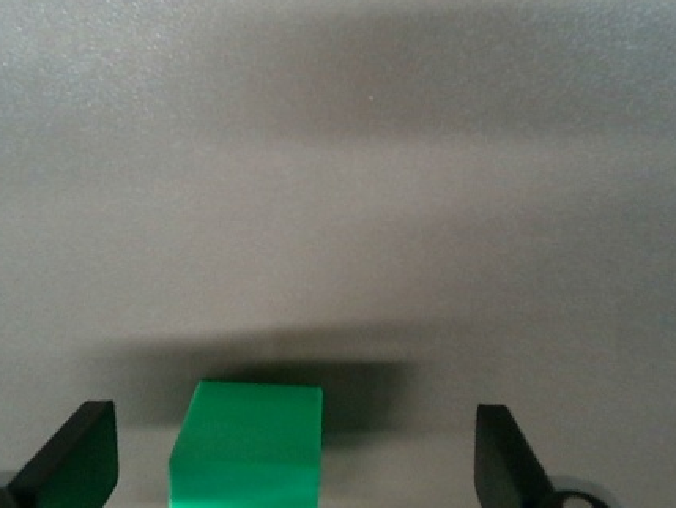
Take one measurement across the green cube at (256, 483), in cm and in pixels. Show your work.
Actual size ≈ 3.3 cm
Edge pixels: (170, 479), (319, 486)
Size in the image = √((319 − 170)² + (486 − 479)²) = 149 px
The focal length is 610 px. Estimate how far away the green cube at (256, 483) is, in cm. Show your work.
Depth = focal length × actual size ÷ size in the image = 610 × 3.3 ÷ 149 = 13.5 cm
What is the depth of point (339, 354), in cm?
16.8
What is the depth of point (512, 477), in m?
0.117
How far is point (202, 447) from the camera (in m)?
0.141
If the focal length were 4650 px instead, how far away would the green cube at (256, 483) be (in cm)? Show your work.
Depth = focal length × actual size ÷ size in the image = 4650 × 3.3 ÷ 149 = 103.0 cm
